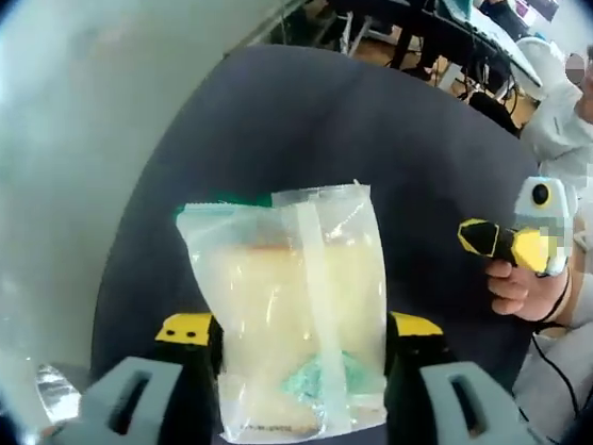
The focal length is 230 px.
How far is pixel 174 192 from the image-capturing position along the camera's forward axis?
26.0cm

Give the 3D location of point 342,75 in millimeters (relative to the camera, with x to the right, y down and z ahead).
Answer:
(73, -235, 299)

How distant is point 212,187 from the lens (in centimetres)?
25.8

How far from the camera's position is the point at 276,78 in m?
0.301

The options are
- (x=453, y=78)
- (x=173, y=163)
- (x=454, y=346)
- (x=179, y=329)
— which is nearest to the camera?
(x=179, y=329)

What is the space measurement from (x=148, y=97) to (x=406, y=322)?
37.7 cm

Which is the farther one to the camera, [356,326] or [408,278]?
[408,278]

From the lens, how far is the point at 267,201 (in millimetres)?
249

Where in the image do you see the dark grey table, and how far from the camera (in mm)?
(301, 124), 275 mm

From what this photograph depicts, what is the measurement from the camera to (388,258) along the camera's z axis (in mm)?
228

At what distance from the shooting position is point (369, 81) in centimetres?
29.4

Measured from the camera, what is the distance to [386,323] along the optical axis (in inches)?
3.60

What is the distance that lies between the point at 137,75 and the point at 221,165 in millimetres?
187

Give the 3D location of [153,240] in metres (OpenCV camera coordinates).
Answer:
(-0.182, 0.023, 0.245)

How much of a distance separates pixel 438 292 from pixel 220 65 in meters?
0.490

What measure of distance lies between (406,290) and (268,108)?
0.954ft

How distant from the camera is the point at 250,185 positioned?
10.05 inches

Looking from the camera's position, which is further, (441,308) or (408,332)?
(441,308)
